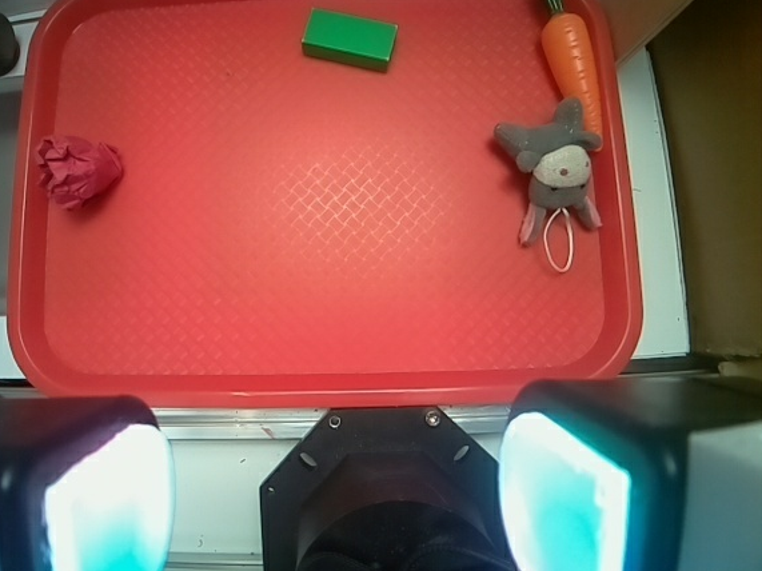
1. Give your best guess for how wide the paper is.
5 centimeters
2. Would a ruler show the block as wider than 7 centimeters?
No
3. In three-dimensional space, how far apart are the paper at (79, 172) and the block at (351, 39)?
20 centimeters
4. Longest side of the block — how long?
6 centimeters
